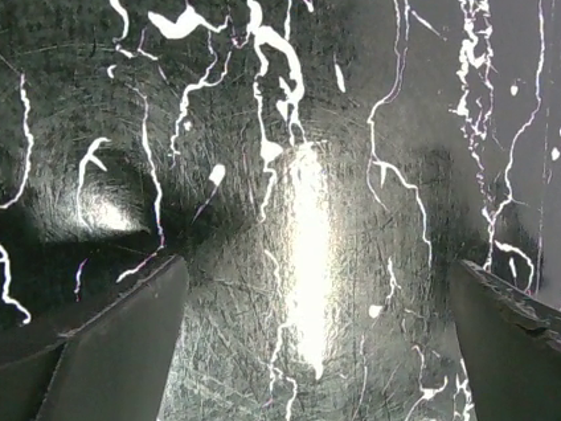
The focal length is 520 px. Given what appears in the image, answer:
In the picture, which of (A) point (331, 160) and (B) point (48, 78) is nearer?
(B) point (48, 78)

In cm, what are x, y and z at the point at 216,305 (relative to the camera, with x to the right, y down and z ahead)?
(-2.2, 3.2, 17.9)

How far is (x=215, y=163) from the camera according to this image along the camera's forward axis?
172mm

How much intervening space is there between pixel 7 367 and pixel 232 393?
121mm

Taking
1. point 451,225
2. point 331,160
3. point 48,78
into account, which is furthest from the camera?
point 451,225

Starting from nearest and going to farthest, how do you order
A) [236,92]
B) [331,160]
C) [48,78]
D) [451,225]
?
[48,78], [236,92], [331,160], [451,225]

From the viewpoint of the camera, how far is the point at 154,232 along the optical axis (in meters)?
0.165

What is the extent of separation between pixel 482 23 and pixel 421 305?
129 millimetres

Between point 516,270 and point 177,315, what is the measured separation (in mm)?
187

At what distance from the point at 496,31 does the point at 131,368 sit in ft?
0.688

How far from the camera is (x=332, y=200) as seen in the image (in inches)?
7.72

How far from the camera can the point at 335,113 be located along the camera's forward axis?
192mm

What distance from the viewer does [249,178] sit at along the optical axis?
0.179 m

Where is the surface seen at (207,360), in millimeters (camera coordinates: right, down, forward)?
(-25, 52, 179)

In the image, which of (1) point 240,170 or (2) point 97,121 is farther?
(1) point 240,170

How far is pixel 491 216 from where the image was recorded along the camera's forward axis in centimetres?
24.2

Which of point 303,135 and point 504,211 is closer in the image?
point 303,135

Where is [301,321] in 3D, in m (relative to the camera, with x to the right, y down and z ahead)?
(0.008, 0.042, 0.196)

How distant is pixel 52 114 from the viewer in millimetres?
148

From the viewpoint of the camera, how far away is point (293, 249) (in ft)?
0.625

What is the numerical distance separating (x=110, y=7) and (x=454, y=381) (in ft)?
0.706

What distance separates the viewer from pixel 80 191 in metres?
0.154

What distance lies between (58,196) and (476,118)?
175mm
